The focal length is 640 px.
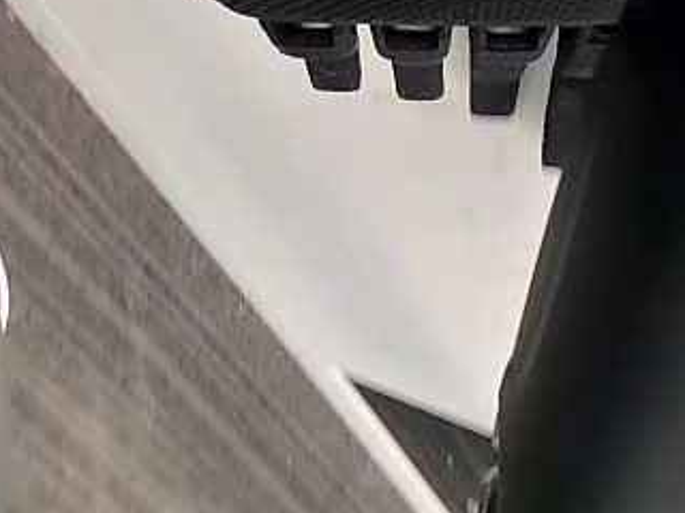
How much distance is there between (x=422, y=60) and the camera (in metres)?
0.16

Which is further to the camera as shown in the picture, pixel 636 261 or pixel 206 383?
pixel 206 383

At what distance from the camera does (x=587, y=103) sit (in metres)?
0.06

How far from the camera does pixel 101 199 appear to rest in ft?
2.04

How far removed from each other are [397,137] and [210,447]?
0.57 meters

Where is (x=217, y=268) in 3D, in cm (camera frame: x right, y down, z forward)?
(-12.4, 1.2, 68.2)

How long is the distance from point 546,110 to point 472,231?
10.1 cm

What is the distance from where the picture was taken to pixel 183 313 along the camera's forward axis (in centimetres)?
67.6

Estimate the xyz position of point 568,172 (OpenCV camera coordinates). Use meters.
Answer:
(0.024, -0.009, 0.064)

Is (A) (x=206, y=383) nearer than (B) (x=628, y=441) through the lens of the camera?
No

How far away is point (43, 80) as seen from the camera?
0.59 meters

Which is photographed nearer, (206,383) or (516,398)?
(516,398)

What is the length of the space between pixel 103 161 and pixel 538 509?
0.61 meters

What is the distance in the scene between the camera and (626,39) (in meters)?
0.06

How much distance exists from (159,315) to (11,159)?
0.19 meters

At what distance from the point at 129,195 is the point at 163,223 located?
0.04 m

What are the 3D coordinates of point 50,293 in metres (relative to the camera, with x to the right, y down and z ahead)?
(-0.254, 0.033, 0.621)

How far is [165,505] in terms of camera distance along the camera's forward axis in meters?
0.72

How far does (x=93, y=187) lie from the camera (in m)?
0.62

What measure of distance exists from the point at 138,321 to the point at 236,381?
0.12 metres

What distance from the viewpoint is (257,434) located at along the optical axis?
74.4 cm
